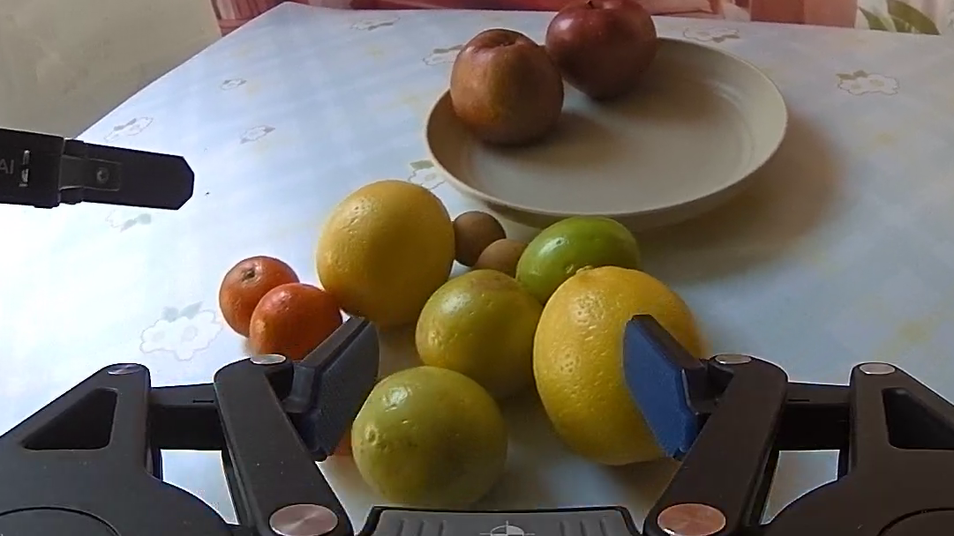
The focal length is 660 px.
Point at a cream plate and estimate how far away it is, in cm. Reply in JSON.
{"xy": [659, 156], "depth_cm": 34.0}
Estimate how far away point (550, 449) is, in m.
0.21
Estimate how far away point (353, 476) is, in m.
0.21
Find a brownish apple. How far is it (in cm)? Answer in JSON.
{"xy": [507, 88], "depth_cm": 34.8}
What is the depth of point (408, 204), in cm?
25.7
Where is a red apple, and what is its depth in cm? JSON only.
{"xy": [600, 40], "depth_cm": 36.9}
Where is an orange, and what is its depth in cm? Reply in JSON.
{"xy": [296, 315], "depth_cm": 23.3}
